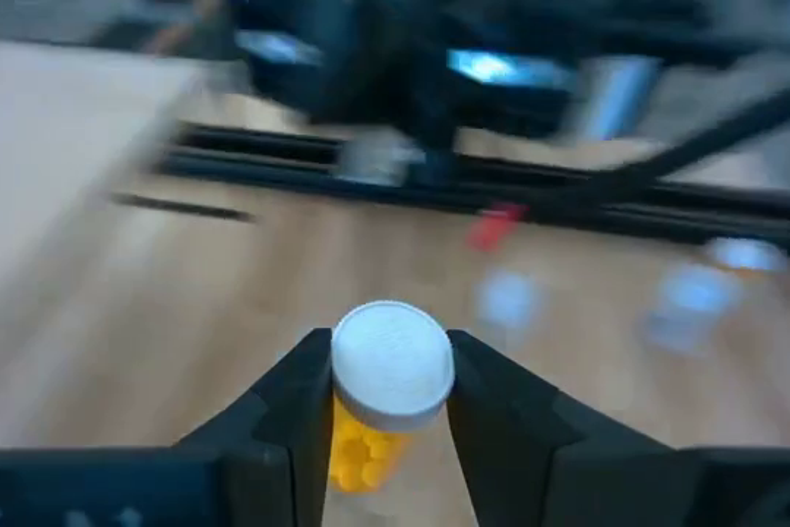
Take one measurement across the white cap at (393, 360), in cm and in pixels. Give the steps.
Real size ~ 2.6 cm
Endpoints: (393, 302), (393, 431)
Size in the image = 431 - 302 = 129 px
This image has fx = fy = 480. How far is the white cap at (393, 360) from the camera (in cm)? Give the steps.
Distance from the camera = focal length * real size / size in the image = 480 * 2.6 / 129 = 9.7 cm
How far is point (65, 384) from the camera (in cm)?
32.6
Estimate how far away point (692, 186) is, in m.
0.45
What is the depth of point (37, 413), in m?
0.31
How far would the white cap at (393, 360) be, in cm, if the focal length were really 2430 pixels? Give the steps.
Distance from the camera = focal length * real size / size in the image = 2430 * 2.6 / 129 = 49.0 cm
